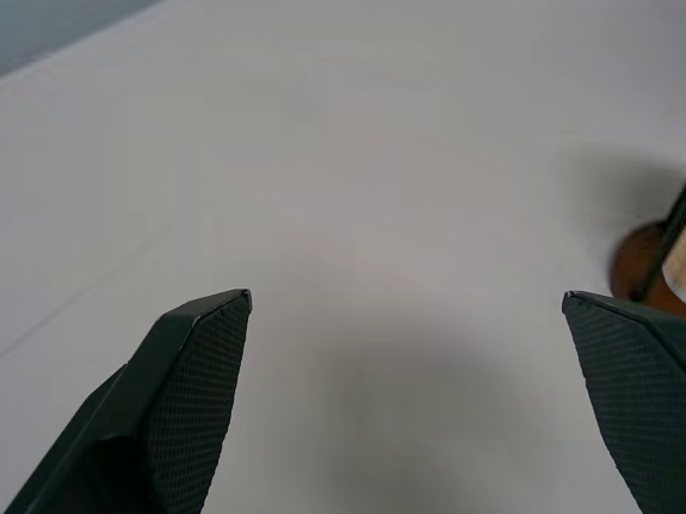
[request] Is it the spot at (591, 358) or the spot at (681, 417) that's closer to the camera?
[reply] the spot at (681, 417)
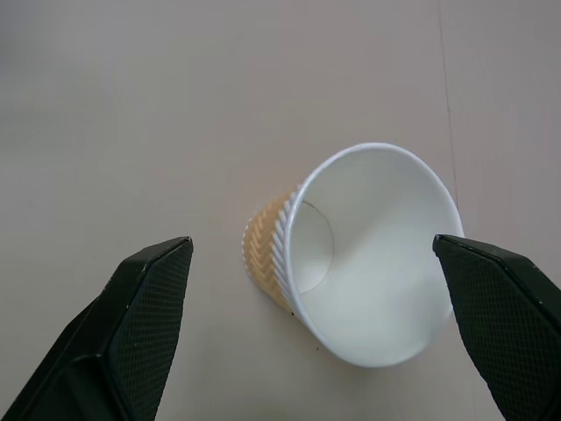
[request] Is it the spot at (171, 260) or the spot at (198, 181) that's closer to the camera?
[reply] the spot at (171, 260)
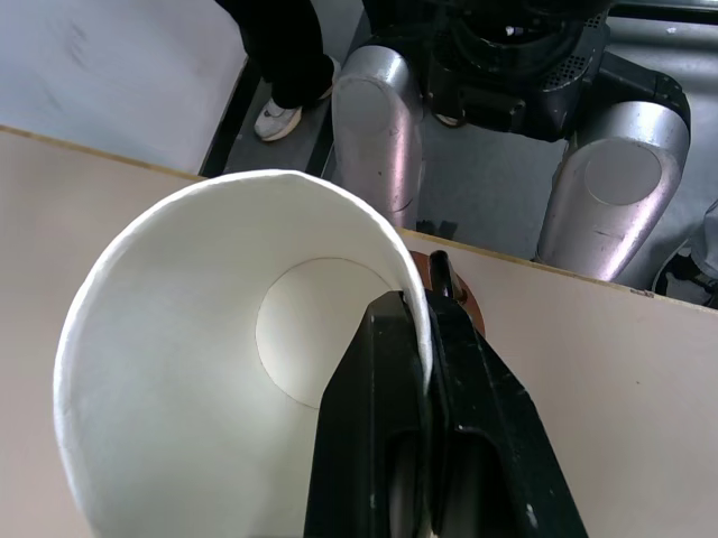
[request] Is it the spot at (477, 315) or the spot at (230, 123) that's closer to the camera?
[reply] the spot at (477, 315)
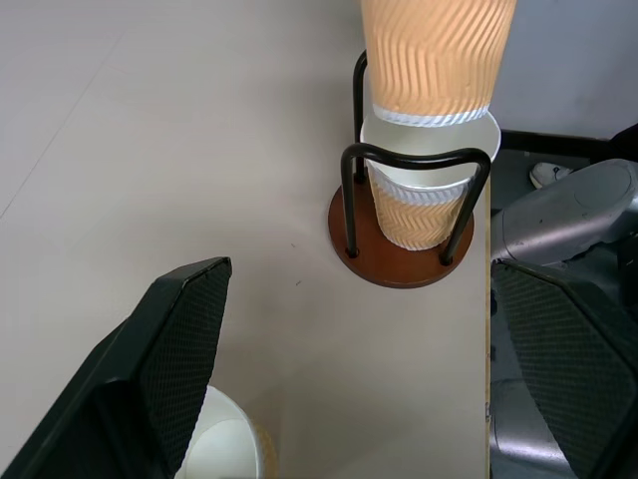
[request] Is it the spot at (421, 435) or the spot at (426, 301) that's closer to the camera?
[reply] the spot at (421, 435)
